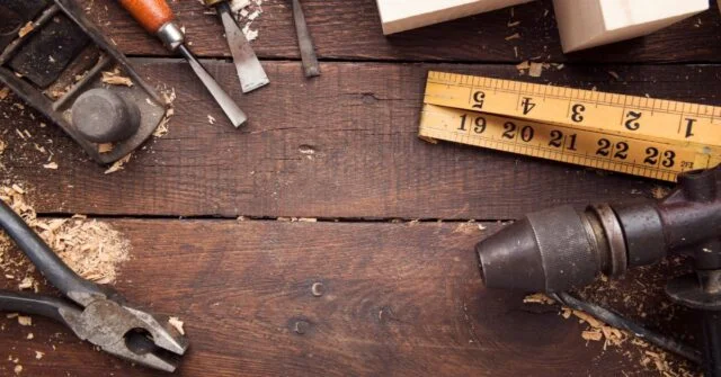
Estimate the real-world distance between the metal chisel blade at pixel column 215, row 90 and the drill chuck at pixel column 545, row 251. Report lengths in mm. Digits only.
186
Can you estimate how wide the drill chuck at pixel column 545, row 251 actually is, in mm? Digits only.
39
How long would the drill chuck at pixel column 545, row 251 be if I held it up to a ruler, in mm? Digits only.
60
How long is the metal chisel blade at pixel column 215, row 90 please, in mm? Digits only.
52
